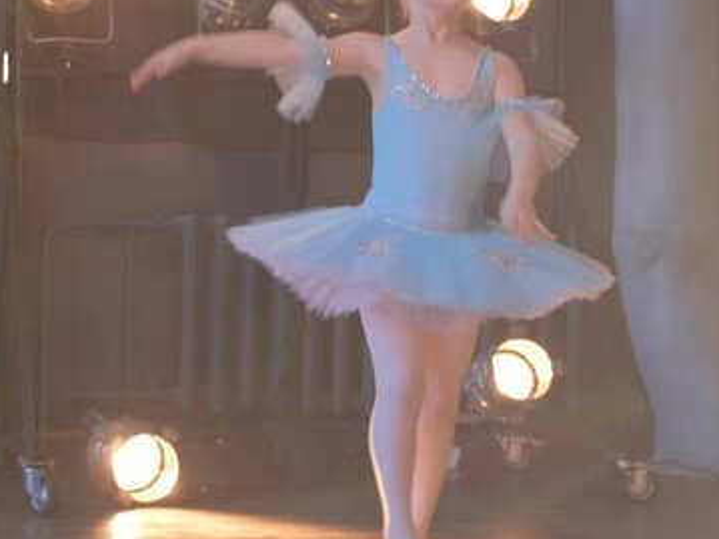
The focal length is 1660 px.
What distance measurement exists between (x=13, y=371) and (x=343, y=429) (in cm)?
98

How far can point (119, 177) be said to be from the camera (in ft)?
15.9

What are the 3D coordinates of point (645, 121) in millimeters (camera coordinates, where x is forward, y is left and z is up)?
(4590, -789, 409)

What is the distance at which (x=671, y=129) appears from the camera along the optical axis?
180 inches

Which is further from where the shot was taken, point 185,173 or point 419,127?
point 185,173

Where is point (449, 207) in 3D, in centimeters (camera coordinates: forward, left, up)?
(259, -14, 10)

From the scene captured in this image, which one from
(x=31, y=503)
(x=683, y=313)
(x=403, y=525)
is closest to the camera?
(x=403, y=525)

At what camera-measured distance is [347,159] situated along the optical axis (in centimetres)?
502

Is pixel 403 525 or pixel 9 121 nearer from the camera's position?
pixel 403 525

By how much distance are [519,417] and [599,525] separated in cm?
71

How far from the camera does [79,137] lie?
480 centimetres

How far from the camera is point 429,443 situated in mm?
2663

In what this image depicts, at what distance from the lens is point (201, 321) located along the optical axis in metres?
4.67

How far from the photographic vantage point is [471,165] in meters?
2.62

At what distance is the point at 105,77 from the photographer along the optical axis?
4.77 meters

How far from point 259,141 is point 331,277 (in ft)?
8.36

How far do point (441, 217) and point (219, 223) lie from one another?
2052 mm

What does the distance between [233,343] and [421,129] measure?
2.27 m

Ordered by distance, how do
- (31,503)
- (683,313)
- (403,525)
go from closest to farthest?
1. (403,525)
2. (31,503)
3. (683,313)

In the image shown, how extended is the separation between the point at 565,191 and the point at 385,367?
2.34 metres

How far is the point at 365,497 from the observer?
4105 mm

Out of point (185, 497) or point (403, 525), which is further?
point (185, 497)

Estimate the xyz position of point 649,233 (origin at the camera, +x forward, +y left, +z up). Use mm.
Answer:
(4574, -797, 99)
